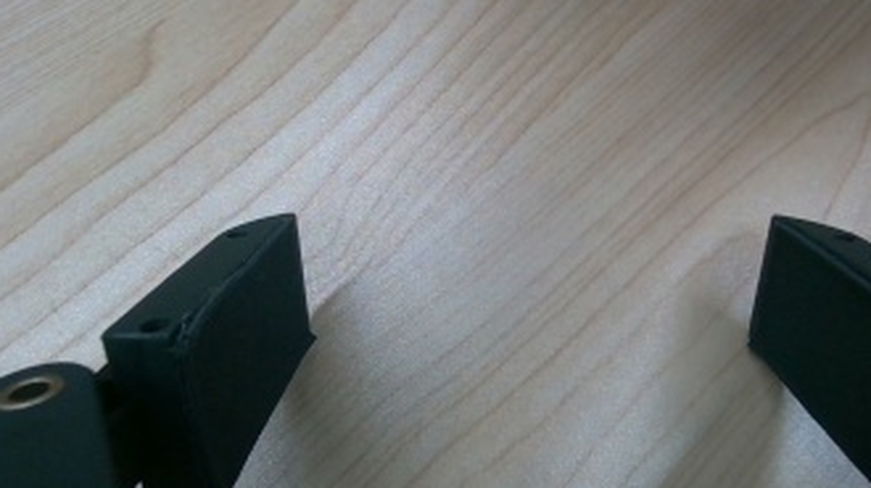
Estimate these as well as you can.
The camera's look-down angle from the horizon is 64 degrees.
